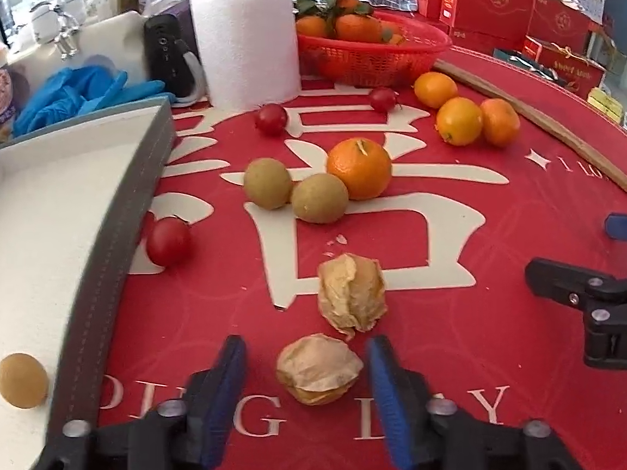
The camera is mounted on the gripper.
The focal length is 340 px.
Planning a pinch grasp on the husked fruit at pixel (318, 368): how wide is it, in inches? No need to be exact.
approx. 1 in
What's nearer the camera in this picture, the orange at pixel (360, 167) or the long grey-walled tray at pixel (105, 270)?
the long grey-walled tray
I need to know which is nearer the camera, the husked fruit at pixel (318, 368) or the cherry tomato at pixel (170, 240).
the husked fruit
